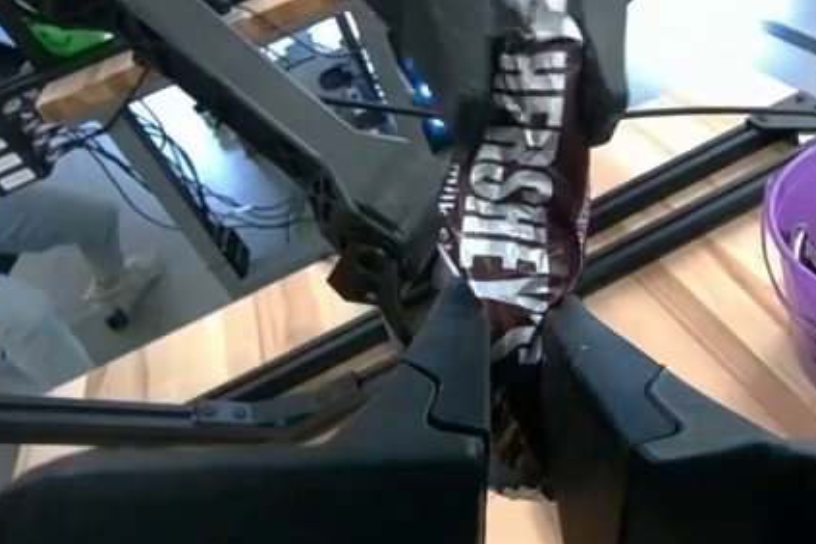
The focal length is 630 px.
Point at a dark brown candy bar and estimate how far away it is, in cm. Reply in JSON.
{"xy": [516, 197], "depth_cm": 9.8}
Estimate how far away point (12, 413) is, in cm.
36.4
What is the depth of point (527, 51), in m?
0.098
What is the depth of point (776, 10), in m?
2.386
